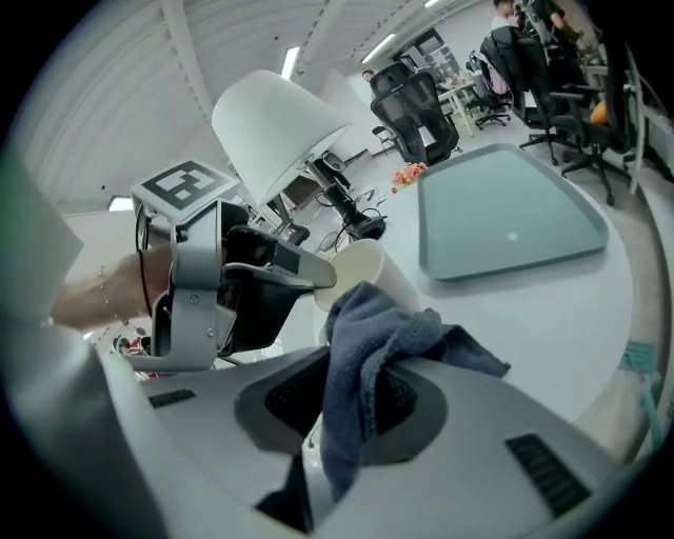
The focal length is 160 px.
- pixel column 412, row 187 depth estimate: 36 centimeters
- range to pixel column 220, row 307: 8 centimeters
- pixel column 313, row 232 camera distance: 304 centimeters
